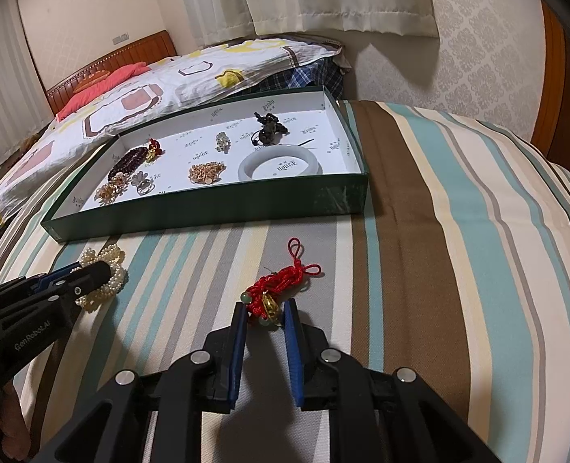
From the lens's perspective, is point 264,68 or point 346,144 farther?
point 264,68

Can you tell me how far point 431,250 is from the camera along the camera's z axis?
0.460ft

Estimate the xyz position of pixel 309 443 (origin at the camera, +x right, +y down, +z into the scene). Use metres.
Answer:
(0.013, 0.092, 0.079)

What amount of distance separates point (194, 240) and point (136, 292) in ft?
0.187

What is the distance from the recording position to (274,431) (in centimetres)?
8.5

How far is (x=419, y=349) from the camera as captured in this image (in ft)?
0.333

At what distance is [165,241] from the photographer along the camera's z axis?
0.175 metres

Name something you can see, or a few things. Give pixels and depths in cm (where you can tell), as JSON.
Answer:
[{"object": "tray", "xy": [207, 214], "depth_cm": 17.1}, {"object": "striped cover", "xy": [454, 234], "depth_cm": 14.5}, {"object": "red knotted cord charm", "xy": [284, 277]}]

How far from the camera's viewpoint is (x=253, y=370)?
4.20 inches

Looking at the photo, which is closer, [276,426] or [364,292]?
[276,426]

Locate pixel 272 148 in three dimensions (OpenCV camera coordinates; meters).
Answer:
(-0.011, -0.079, 0.227)

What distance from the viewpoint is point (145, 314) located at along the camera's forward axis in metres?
0.133

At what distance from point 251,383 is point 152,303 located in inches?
3.28

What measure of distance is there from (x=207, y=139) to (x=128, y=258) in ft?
0.610

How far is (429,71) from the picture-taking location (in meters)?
0.548

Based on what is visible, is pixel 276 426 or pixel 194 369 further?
pixel 276 426

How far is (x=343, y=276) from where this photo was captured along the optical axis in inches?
5.41

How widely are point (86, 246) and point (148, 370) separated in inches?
6.19
